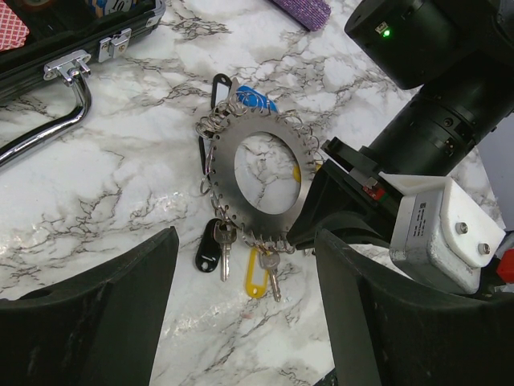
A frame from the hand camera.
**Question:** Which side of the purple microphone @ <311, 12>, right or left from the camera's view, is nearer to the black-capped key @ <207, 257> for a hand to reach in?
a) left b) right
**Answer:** a

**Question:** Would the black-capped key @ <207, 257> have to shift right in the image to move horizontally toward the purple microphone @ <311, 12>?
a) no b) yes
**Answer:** b

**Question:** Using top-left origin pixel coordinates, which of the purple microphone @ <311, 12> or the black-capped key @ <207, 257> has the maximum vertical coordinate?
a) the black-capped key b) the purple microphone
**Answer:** a

